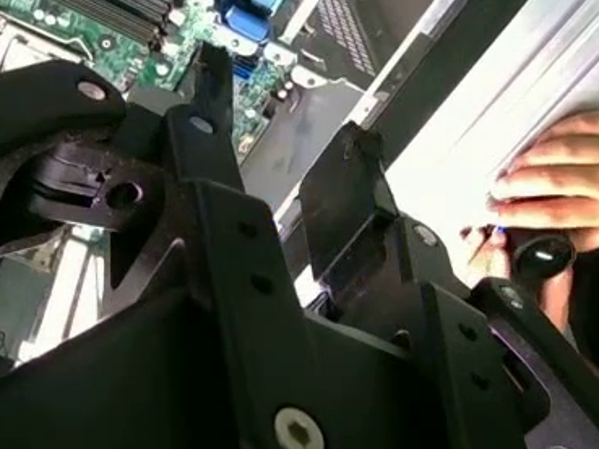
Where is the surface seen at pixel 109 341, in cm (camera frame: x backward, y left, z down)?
(-7.3, 2.2, 1.3)

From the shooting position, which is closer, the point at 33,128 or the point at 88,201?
the point at 33,128

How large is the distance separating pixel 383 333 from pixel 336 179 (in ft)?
0.151

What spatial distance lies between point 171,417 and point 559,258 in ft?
1.554

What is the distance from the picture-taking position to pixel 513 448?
8.4cm

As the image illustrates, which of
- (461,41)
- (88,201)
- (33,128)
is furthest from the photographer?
(461,41)

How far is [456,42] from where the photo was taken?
24.4cm

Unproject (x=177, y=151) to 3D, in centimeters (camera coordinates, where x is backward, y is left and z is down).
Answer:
(-10.4, 2.0, -1.2)

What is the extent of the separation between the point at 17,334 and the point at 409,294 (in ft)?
1.171

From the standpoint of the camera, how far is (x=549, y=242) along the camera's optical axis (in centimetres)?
48.7

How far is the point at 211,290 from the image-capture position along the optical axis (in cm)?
7.9

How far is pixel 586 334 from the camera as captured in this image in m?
0.605

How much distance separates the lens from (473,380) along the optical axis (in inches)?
3.57

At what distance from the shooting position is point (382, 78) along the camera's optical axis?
10.17 inches

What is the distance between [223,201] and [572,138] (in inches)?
16.72

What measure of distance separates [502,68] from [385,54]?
16.5 centimetres

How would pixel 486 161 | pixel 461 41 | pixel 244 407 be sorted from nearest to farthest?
pixel 244 407
pixel 461 41
pixel 486 161

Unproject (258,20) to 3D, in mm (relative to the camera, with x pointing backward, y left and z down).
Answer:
(-249, 16, -81)

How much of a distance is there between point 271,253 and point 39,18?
34.7cm

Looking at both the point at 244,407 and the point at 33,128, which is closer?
the point at 244,407

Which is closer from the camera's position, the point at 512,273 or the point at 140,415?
the point at 140,415

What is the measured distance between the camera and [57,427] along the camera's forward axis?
0.203 feet

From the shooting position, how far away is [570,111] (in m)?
0.474
